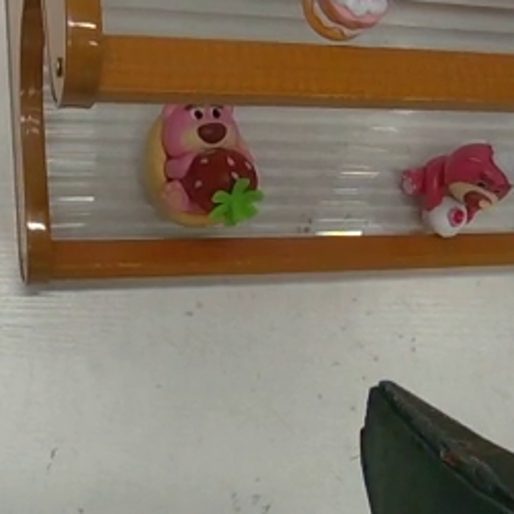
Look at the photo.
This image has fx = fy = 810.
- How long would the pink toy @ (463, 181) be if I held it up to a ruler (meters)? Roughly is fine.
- 0.05 m.
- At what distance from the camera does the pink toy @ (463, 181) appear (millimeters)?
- Looks like 410 mm.
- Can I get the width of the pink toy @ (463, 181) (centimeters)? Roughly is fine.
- I'd estimate 3 cm.
